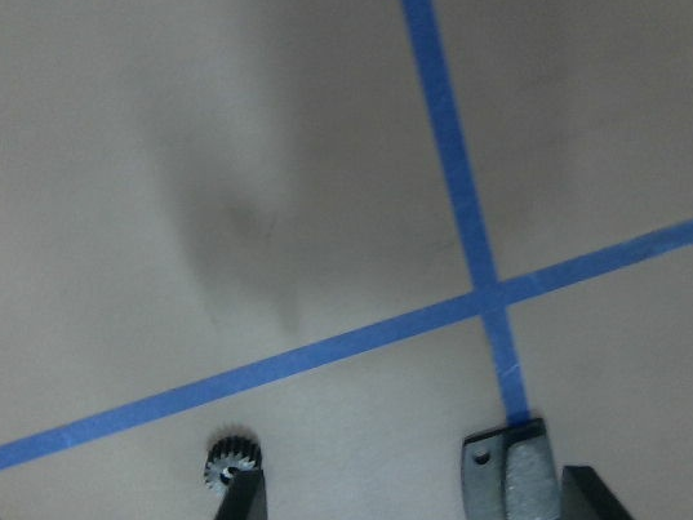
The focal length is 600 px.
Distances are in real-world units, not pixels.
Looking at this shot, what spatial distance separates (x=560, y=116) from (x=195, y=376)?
16.3 cm

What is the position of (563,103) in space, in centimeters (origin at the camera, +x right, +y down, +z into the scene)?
(7.5, -5.4, 20.7)

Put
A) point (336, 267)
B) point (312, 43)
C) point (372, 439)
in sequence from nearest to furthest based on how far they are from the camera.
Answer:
1. point (312, 43)
2. point (336, 267)
3. point (372, 439)

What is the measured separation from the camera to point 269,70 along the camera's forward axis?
0.651 ft

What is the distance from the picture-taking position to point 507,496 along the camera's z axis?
24.1cm

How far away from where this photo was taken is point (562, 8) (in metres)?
0.198

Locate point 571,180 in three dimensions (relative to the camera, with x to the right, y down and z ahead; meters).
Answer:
(0.081, -0.029, 0.215)

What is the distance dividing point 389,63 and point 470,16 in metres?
0.031

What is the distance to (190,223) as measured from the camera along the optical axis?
0.211 metres

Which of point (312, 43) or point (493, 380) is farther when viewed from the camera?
point (493, 380)

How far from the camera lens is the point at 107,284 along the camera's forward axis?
21.5cm

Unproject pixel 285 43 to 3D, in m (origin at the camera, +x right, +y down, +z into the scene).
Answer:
(-0.020, -0.070, 0.196)

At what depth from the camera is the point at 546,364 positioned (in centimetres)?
23.5

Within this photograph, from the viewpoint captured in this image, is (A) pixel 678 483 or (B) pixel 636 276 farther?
(A) pixel 678 483

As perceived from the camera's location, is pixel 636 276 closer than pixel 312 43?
No

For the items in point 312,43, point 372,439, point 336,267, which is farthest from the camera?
point 372,439

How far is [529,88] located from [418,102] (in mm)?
39

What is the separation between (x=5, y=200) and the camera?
0.205 metres

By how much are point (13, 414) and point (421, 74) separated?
0.194 m

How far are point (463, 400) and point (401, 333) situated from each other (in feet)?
0.130

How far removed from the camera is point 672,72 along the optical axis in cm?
20.6

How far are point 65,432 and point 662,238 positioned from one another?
239mm

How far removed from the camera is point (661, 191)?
0.218 metres
